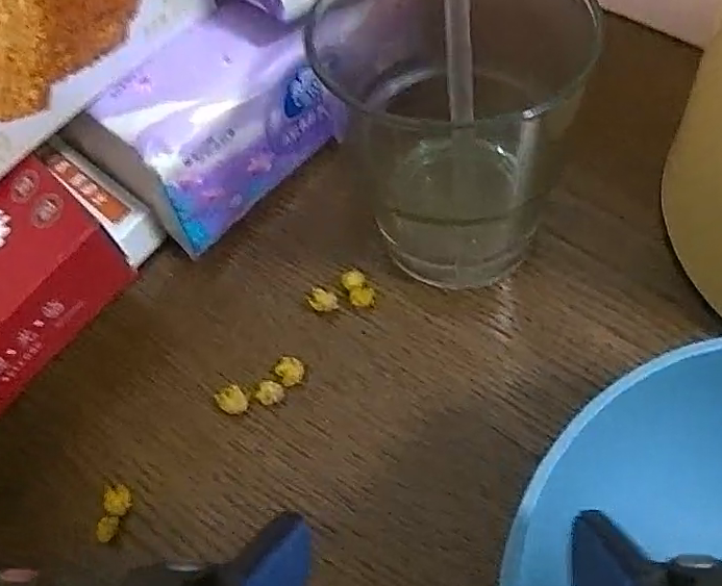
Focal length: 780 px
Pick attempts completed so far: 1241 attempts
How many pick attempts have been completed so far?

1241 pick attempts have been completed so far.

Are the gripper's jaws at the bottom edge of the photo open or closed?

Open

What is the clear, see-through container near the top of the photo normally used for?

It is normally used for holding drinks.

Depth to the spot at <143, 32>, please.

0.271m

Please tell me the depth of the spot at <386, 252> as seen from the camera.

0.304m

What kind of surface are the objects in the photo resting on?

A brown wood-grain tabletop

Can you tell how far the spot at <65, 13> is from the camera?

0.241m

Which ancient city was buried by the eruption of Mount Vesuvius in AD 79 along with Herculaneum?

Pompeii

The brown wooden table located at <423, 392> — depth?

0.274m

